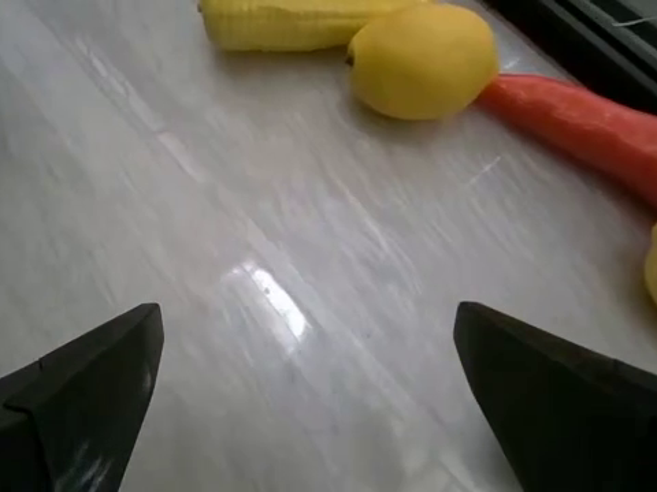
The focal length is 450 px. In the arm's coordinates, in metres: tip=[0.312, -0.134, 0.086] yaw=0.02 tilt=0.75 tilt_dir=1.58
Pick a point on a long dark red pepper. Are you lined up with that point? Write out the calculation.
Long dark red pepper: at (635, 145)
Spot straight below the gripper: (287, 371)
Error right in the image: about 0.168 m
Error up in the image: about 0.102 m
Image right, in the arm's axes = (cos(yaw), sin(yaw)) = (cos(0.02), sin(0.02)) = (1.000, 0.020)
Image up, in the arm's axes = (-sin(yaw), cos(yaw)) = (-0.020, 1.000)
Move = error right * image right + error up * image up = 0.168 * (1.000, 0.020) + 0.102 * (-0.020, 1.000) = (0.166, 0.105) m
Goal = tip + move = (0.312, -0.134) + (0.166, 0.105) = (0.478, -0.029) m
Length of the move = sqrt(0.166^2 + 0.105^2) = 0.196 m
Lined up (within 0.02 m)? 0.196 >= 0.02, so no
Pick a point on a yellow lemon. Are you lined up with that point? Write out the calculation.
Yellow lemon: at (422, 52)
Spot straight below the gripper: (287, 371)
Error right in the image: about 0.060 m
Error up in the image: about 0.129 m
Image right, in the arm's axes = (cos(yaw), sin(yaw)) = (cos(0.02), sin(0.02)) = (1.000, 0.020)
Image up, in the arm's axes = (-sin(yaw), cos(yaw)) = (-0.020, 1.000)
Move = error right * image right + error up * image up = 0.060 * (1.000, 0.020) + 0.129 * (-0.020, 1.000) = (0.057, 0.130) m
Goal = tip + move = (0.312, -0.134) + (0.057, 0.130) = (0.369, -0.004) m
Length of the move = sqrt(0.057^2 + 0.130^2) = 0.142 m
Lined up (within 0.02 m)? 0.142 >= 0.02, so no
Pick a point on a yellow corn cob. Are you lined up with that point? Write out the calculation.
Yellow corn cob: at (249, 25)
Spot straight below the gripper: (287, 371)
Error right in the image: about -0.017 m
Error up in the image: about 0.163 m
Image right, in the arm's axes = (cos(yaw), sin(yaw)) = (cos(0.02), sin(0.02)) = (1.000, 0.020)
Image up, in the arm's axes = (-sin(yaw), cos(yaw)) = (-0.020, 1.000)
Move = error right * image right + error up * image up = -0.017 * (1.000, 0.020) + 0.163 * (-0.020, 1.000) = (-0.020, 0.163) m
Goal = tip + move = (0.312, -0.134) + (-0.020, 0.163) = (0.292, 0.029) m
Length of the move = sqrt((-0.020)^2 + 0.163^2) = 0.164 m
Lined up (within 0.02 m)? 0.164 >= 0.02, so no
